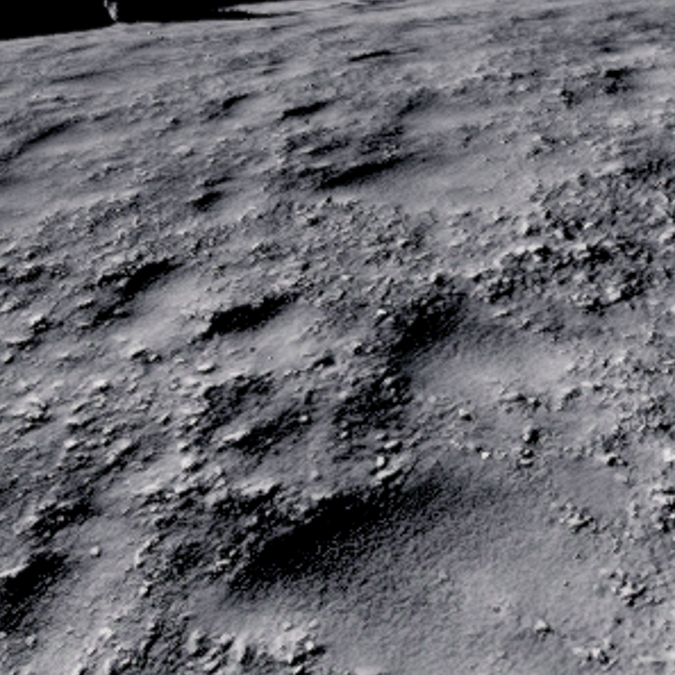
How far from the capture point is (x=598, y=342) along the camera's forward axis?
4.43 meters

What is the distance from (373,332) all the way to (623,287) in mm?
1573

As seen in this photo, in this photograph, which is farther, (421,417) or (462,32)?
(462,32)

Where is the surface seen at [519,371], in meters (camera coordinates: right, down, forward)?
(0.96, 0.20, 4.24)

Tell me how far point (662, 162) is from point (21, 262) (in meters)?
5.25

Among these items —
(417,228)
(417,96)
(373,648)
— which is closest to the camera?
(373,648)

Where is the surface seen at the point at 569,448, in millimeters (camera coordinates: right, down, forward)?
(1078, 547, 3720)

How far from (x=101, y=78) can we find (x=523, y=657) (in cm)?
973

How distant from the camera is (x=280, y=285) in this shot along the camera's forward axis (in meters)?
5.15

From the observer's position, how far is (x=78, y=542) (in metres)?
3.27

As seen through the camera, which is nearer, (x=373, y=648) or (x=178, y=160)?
(x=373, y=648)

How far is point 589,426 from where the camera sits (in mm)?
3850

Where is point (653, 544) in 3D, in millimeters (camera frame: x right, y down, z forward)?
(1273, 867, 3242)

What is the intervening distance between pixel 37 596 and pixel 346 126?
591 centimetres

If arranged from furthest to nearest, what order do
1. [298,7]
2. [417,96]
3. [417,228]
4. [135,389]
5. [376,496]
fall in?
[298,7]
[417,96]
[417,228]
[135,389]
[376,496]

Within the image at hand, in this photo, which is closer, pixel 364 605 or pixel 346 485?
pixel 364 605

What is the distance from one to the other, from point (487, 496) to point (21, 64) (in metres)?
11.0

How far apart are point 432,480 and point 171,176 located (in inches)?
180

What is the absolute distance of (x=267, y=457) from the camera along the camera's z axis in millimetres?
3713

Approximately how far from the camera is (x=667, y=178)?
6210 millimetres

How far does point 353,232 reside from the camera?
18.9 ft

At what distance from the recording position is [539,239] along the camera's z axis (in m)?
5.47

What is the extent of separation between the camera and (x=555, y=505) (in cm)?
342
